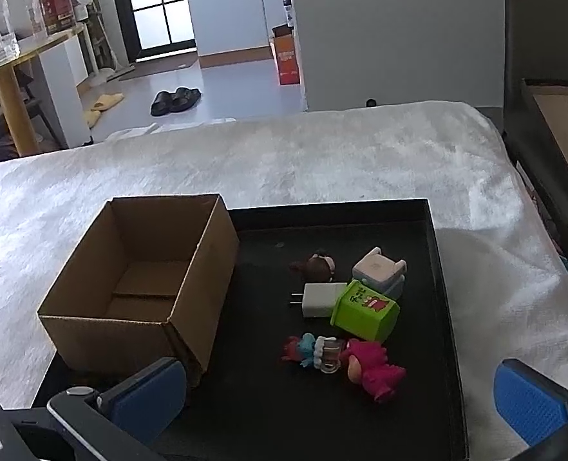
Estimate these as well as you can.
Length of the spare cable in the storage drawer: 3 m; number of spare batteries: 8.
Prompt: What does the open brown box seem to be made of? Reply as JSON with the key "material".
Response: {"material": "cardboard"}

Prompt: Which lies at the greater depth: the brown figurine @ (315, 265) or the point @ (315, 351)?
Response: The brown figurine

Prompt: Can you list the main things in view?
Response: There is an open box, a dark tray, several small toys, a white plug adapter, a pale cloth and some footwear on the floor.

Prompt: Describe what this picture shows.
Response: A gripper's blue-padded fingers reach toward a dark tray holding a brown box and a cluster of small colourful items, with a room in the background.

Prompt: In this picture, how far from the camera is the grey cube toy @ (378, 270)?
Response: Approximately 45.3 centimeters

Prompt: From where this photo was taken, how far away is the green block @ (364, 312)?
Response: Approximately 41.1 centimeters

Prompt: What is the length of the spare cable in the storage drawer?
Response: 3 m

